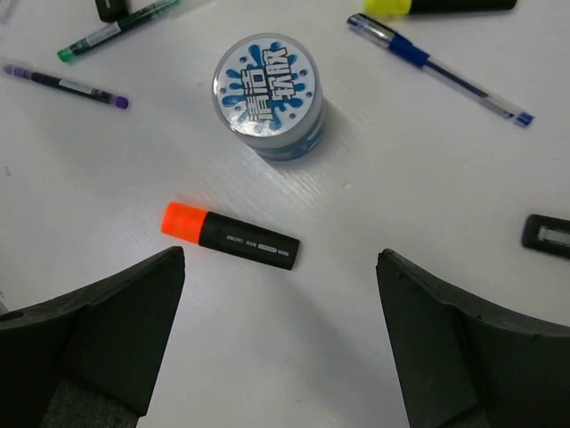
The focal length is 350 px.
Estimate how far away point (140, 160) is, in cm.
28.3
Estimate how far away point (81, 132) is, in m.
0.29
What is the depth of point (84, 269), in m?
0.29
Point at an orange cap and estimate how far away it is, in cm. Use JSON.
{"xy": [184, 222], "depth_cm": 26.1}
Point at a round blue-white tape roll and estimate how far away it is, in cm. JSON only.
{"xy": [267, 89], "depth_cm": 20.1}
